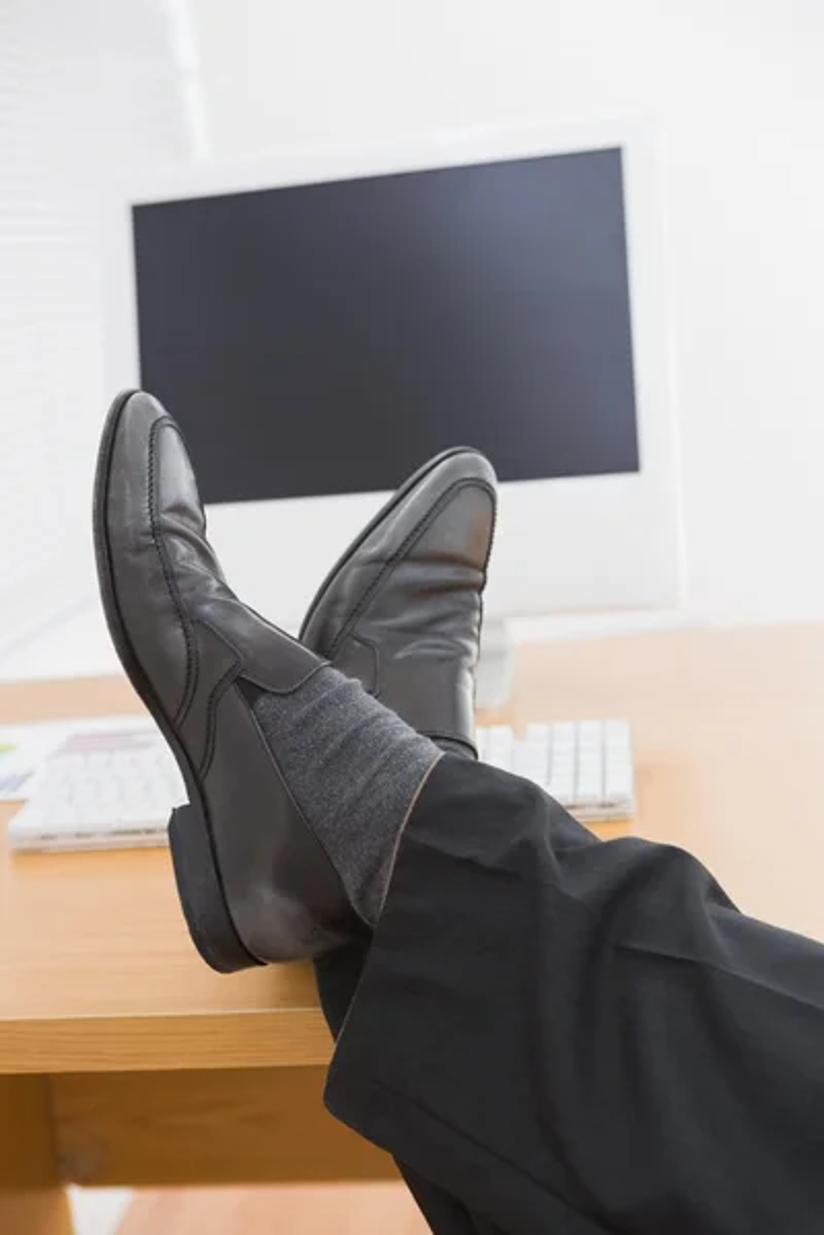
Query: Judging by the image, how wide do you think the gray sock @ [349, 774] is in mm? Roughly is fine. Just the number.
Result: 81
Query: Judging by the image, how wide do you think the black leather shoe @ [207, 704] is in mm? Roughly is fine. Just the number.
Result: 99
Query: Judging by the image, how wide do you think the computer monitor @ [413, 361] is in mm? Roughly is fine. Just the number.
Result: 426
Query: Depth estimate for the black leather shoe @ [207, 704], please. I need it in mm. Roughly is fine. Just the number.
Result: 1116
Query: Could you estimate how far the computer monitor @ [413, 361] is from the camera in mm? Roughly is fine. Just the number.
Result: 1482
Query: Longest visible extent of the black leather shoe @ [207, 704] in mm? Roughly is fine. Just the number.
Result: 333
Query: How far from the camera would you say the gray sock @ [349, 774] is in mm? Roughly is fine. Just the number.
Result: 1067
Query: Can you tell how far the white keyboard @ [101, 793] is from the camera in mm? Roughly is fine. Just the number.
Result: 1276
